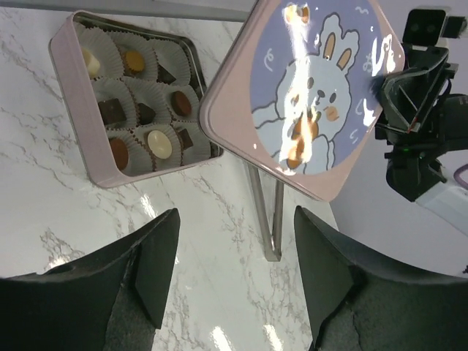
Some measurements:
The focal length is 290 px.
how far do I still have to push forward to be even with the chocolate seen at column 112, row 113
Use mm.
186 mm
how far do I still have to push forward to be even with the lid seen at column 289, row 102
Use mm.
114 mm
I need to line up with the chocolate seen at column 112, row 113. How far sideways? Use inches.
left by 5.6 in
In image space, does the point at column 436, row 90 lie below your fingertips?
no
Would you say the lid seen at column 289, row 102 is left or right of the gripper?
right
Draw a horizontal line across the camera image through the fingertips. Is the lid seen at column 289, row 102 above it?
yes
